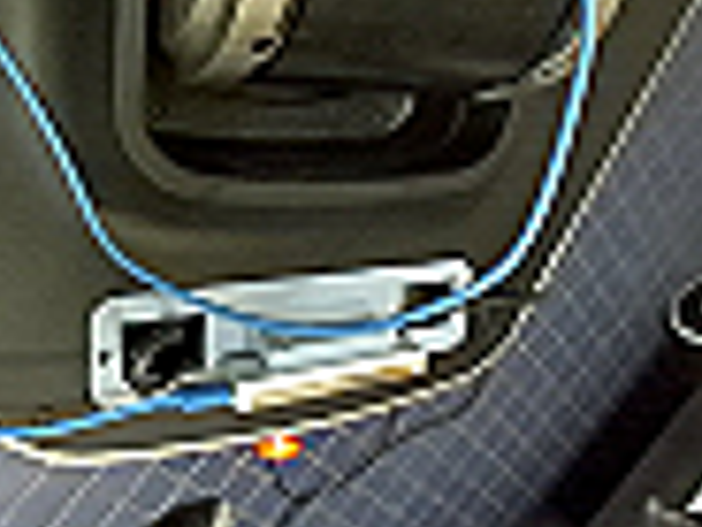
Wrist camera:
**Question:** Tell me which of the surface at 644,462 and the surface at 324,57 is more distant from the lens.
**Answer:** the surface at 644,462

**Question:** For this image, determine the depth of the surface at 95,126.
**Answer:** 0.256 meters

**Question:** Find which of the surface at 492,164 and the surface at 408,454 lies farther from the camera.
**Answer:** the surface at 408,454

